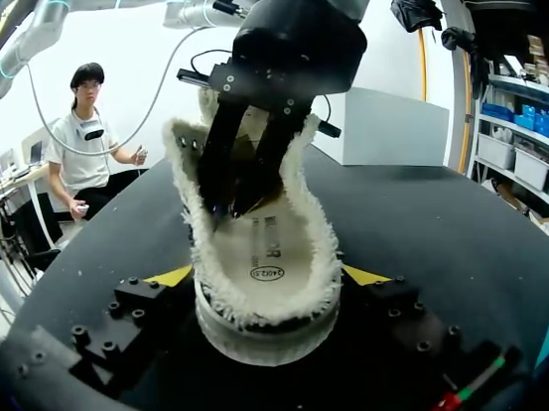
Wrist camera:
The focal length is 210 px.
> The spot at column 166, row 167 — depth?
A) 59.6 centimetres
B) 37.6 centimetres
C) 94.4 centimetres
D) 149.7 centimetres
B)
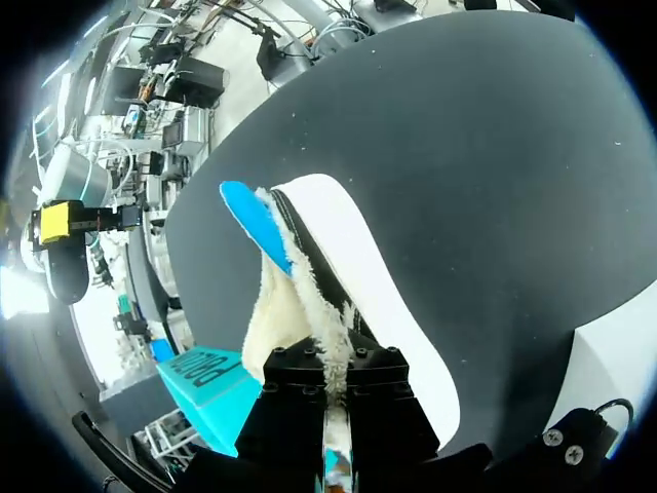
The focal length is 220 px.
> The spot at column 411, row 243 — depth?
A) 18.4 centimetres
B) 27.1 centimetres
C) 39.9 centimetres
A)
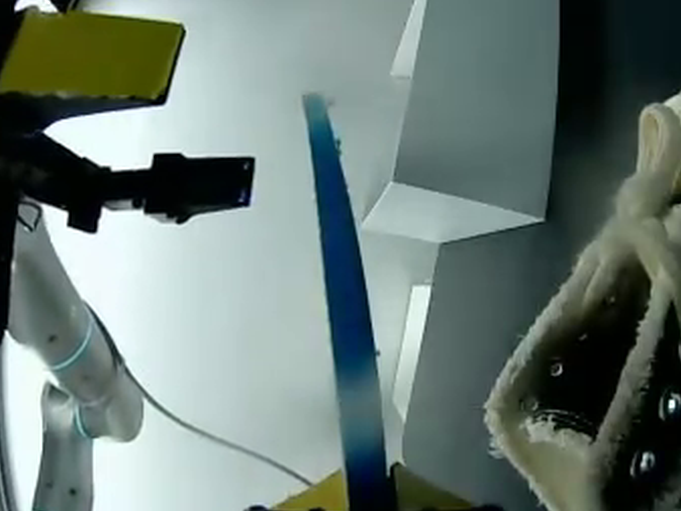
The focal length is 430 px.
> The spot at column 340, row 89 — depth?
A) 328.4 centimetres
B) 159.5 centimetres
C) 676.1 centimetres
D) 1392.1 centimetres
B)
